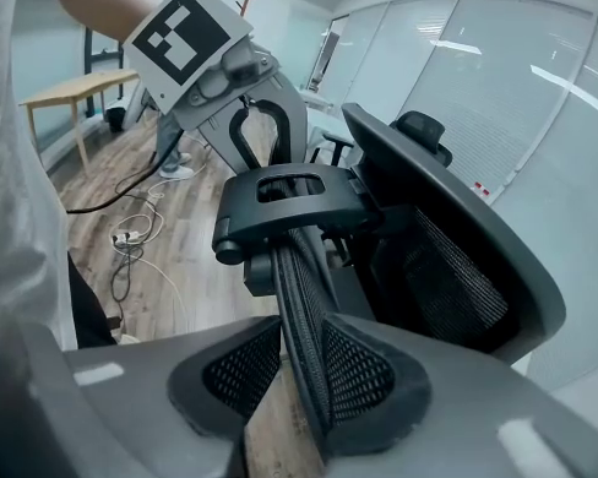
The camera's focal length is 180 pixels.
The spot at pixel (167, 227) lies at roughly 46.1 inches from the camera.
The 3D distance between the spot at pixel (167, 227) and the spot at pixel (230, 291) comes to 26.2 inches.
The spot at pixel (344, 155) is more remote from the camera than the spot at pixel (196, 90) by 54.5 inches.
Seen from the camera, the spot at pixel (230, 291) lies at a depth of 41.9 inches.
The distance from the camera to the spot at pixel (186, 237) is 46.6 inches.
